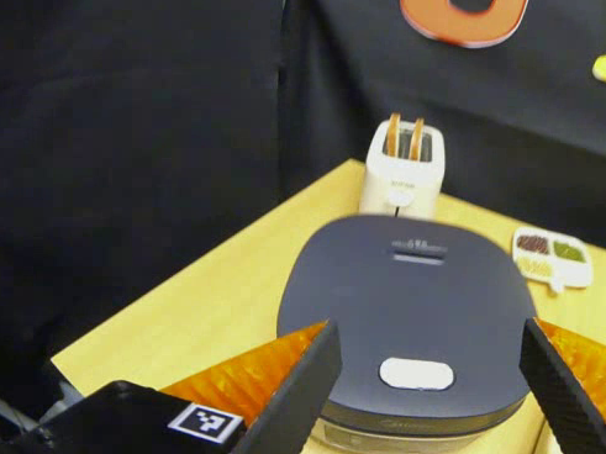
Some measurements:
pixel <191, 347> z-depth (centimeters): 47.0
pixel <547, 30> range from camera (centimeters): 55.0
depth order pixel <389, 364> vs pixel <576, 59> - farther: pixel <576, 59>
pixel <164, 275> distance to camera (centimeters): 102.5
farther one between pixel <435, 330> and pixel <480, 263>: pixel <480, 263>
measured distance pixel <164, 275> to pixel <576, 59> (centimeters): 113.3
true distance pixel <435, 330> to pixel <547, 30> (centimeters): 68.7
